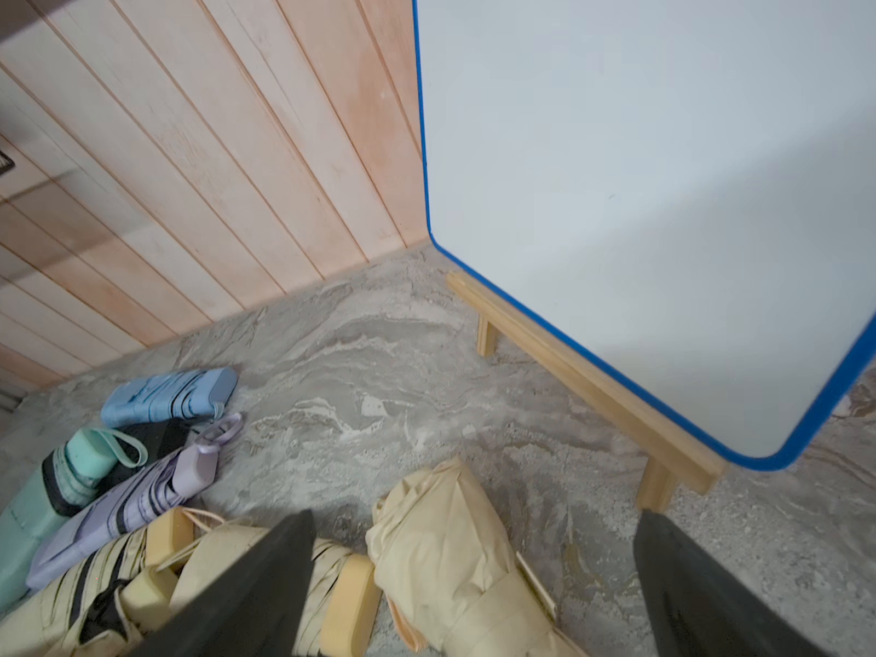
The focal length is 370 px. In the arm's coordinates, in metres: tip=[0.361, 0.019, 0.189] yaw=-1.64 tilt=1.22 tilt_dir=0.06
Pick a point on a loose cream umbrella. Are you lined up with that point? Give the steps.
Loose cream umbrella: pixel (451, 546)
Spot straight below the gripper: (579, 616)
Offset right in the image: about -0.062 m
Offset up in the image: about 0.028 m
Image right, in the arm's axes = (cos(yaw), sin(yaw)) = (cos(-1.64), sin(-1.64)) = (-0.069, -0.998)
Image up, in the arm's axes = (-sin(yaw), cos(yaw)) = (0.998, -0.069)
Move = offset right * image right + offset up * image up = -0.062 * (-0.069, -0.998) + 0.028 * (0.998, -0.069) = (0.032, 0.060) m
Target = tip + move = (0.361, 0.019) + (0.032, 0.060) = (0.393, 0.079) m
Distance to move = sqrt(0.032^2 + 0.060^2) = 0.068 m
Lined up (within 0.02 m)? 0.068 >= 0.02, so no
